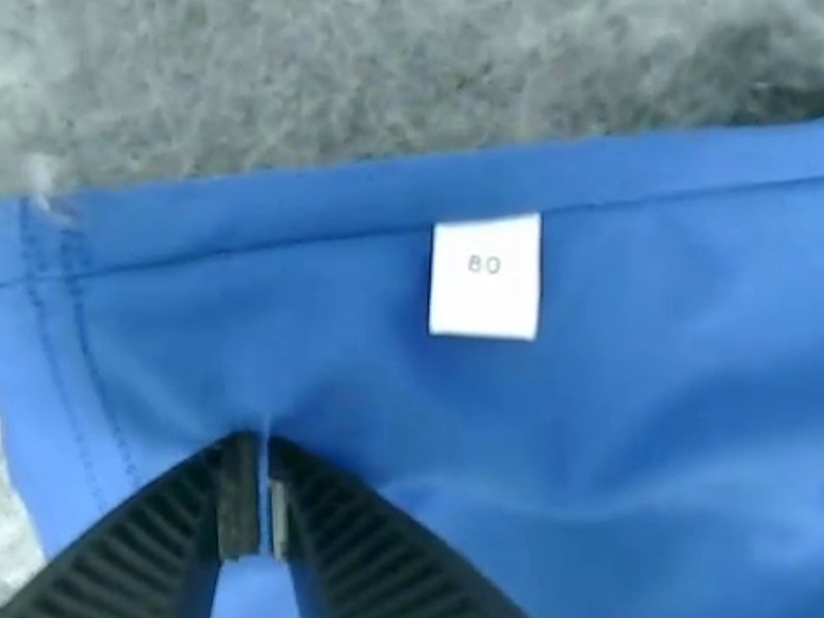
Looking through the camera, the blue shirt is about 11.8 cm away.
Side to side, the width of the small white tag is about 1.5 cm.
